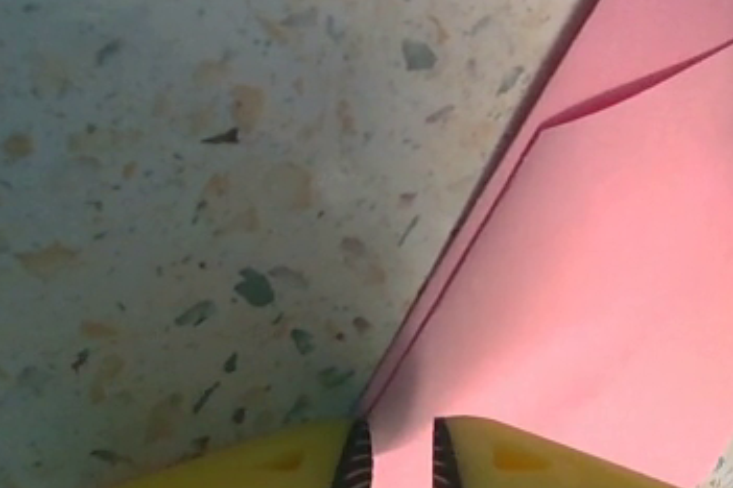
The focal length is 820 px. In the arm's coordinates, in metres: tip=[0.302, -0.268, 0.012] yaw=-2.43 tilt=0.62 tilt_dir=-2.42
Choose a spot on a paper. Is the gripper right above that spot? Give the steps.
Paper: pixel (608, 303)
Where the gripper would land: (381, 438)
Offset right in the picture ~ 0.037 m
Offset up in the picture ~ 0.003 m
Picture right, in the arm's axes = (cos(yaw), sin(yaw)) = (cos(-2.43), sin(-2.43)) = (-0.757, -0.653)
Picture up, in the arm's axes = (-sin(yaw), cos(yaw)) = (0.653, -0.757)
Move = offset right * picture right + offset up * picture up = 0.037 * (-0.757, -0.653) + 0.003 * (0.653, -0.757) = (-0.026, -0.026) m
Target = tip + move = (0.302, -0.268) + (-0.026, -0.026) = (0.276, -0.294) m
Length of the move = sqrt((-0.026)**2 + (-0.026)**2) = 0.037 m
Lined up (within 0.02 m)? 0.037 >= 0.02, so no
